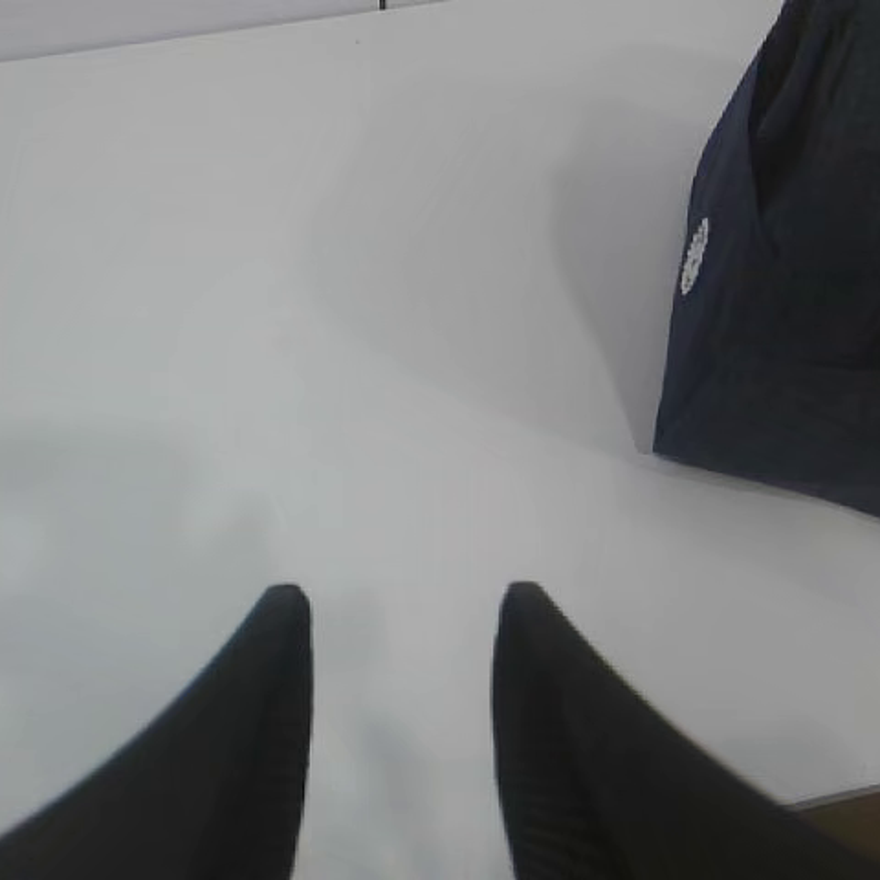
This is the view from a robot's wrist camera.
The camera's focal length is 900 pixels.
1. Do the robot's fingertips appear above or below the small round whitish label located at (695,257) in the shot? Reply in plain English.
In the shot, the robot's fingertips are below the small round whitish label located at (695,257).
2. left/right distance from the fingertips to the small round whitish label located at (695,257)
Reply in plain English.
0.133 meters right.
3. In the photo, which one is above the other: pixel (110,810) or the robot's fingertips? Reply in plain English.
In the photo, the robot's fingertips are above pixel (110,810).
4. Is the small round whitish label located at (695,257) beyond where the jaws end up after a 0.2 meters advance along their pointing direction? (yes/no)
yes
